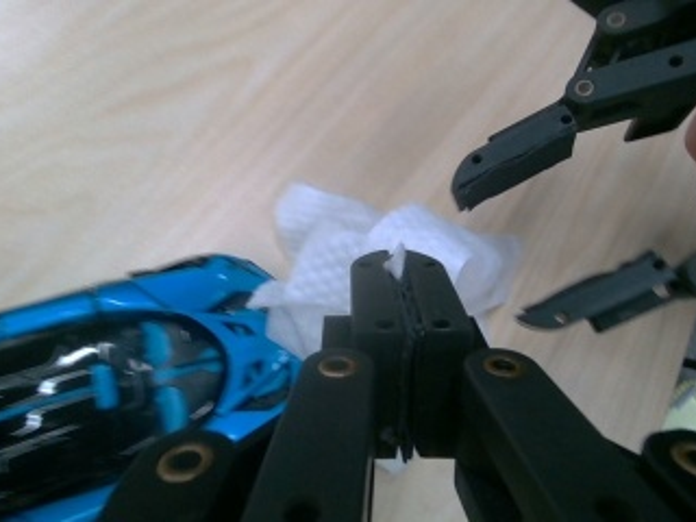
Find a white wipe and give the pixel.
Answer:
[399,262]

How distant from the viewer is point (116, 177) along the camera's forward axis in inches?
7.06

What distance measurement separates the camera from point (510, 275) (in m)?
0.208

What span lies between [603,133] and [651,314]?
0.103 metres

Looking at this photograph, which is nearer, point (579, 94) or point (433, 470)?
point (579, 94)

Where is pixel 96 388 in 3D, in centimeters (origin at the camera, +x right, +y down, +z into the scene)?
(-6.7, 3.4, 12.5)

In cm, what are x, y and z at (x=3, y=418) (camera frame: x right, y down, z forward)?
(-8.5, 3.9, 11.5)

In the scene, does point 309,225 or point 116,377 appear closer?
point 116,377

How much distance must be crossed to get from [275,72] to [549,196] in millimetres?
144

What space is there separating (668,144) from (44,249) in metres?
0.316

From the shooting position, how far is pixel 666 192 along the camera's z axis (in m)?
0.255

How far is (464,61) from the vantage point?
0.825 feet

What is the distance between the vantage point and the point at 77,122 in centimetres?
18.3

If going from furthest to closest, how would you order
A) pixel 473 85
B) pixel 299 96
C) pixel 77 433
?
pixel 473 85
pixel 299 96
pixel 77 433

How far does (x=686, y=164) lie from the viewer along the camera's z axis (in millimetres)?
268

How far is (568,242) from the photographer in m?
0.224

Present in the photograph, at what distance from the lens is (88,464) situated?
12.0cm
